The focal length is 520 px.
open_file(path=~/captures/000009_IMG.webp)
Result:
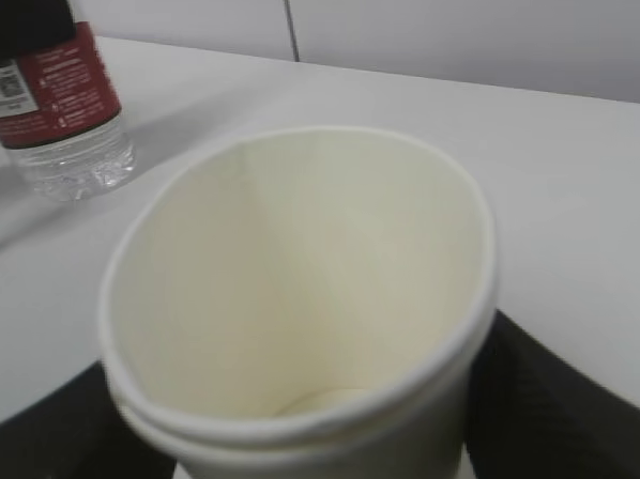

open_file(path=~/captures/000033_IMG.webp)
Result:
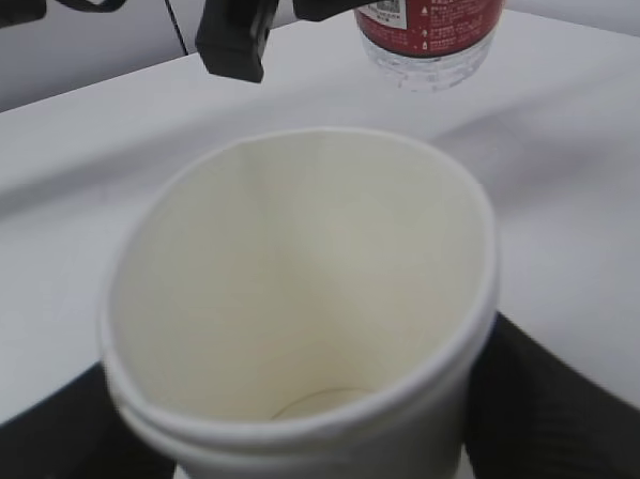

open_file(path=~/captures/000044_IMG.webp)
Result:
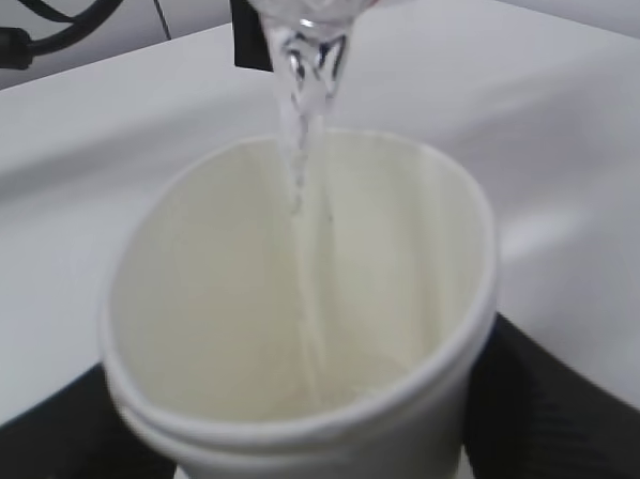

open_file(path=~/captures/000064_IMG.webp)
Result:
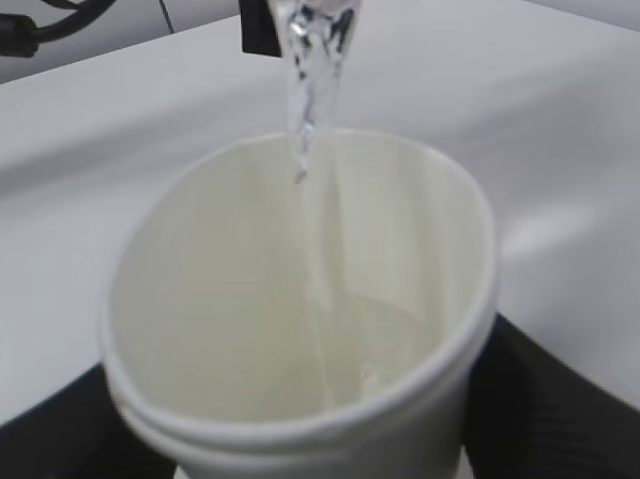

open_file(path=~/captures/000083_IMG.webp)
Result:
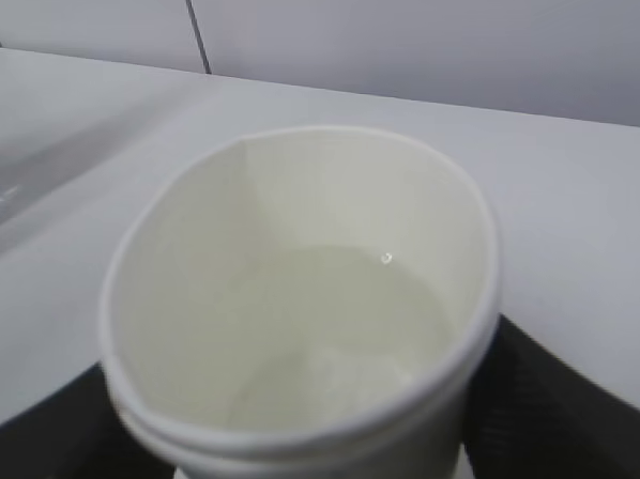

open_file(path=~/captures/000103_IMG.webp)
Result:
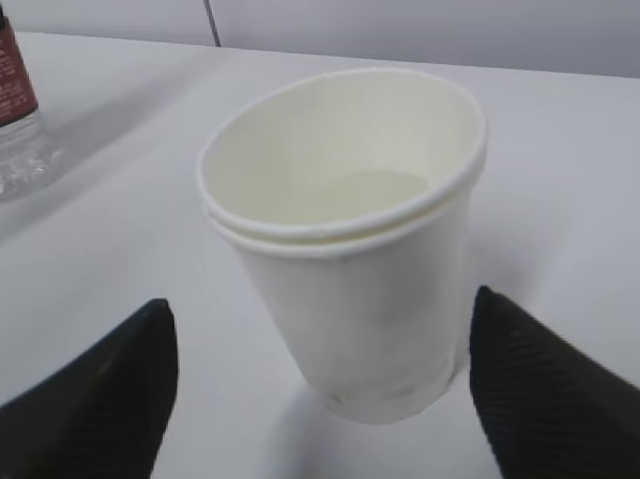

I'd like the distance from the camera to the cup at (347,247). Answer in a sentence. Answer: From the viewpoint of this photo, the cup at (347,247) is 12.2 cm away.
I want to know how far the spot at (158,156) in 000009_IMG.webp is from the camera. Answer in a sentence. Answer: The camera is separated from the spot at (158,156) in 000009_IMG.webp by 35.4 cm.
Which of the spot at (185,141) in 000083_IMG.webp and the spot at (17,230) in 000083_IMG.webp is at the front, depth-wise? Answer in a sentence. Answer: In the depth comparison of the spot at (185,141) in 000083_IMG.webp and the spot at (17,230) in 000083_IMG.webp, the closer one is the spot at (17,230) in 000083_IMG.webp.
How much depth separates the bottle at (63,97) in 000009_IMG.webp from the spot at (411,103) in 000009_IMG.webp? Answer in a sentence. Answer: Measured from the camera, the spot at (411,103) in 000009_IMG.webp sits behind the bottle at (63,97) in 000009_IMG.webp by 7.8 cm.
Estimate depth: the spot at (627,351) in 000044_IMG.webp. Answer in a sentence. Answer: The spot at (627,351) in 000044_IMG.webp has a depth from the camera of 19.3 cm.
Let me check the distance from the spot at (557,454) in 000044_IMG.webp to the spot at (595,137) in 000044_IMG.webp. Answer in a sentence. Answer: The spot at (595,137) in 000044_IMG.webp lies at a distance from the spot at (557,454) in 000044_IMG.webp of about 28.7 cm.
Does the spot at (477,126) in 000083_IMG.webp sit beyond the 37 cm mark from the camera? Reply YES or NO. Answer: NO
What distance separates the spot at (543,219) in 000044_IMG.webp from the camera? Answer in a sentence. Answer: The distance from the camera to the spot at (543,219) in 000044_IMG.webp comes out to 26.0 cm.
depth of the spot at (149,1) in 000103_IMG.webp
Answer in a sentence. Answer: The camera sees the spot at (149,1) in 000103_IMG.webp at a depth of 52.2 cm.
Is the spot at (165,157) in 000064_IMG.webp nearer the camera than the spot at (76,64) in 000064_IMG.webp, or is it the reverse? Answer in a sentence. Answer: Of the spot at (165,157) in 000064_IMG.webp and the spot at (76,64) in 000064_IMG.webp, the one in front from the camera's view is the spot at (165,157) in 000064_IMG.webp.
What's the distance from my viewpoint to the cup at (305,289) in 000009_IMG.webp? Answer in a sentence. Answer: The depth of the cup at (305,289) in 000009_IMG.webp is 14.5 cm.
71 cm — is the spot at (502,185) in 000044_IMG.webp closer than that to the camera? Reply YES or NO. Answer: YES
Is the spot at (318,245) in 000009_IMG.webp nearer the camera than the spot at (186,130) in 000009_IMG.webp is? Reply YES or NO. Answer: YES
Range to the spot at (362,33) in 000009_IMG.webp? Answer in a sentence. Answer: The picture puts the spot at (362,33) in 000009_IMG.webp at a depth of 43.2 cm.
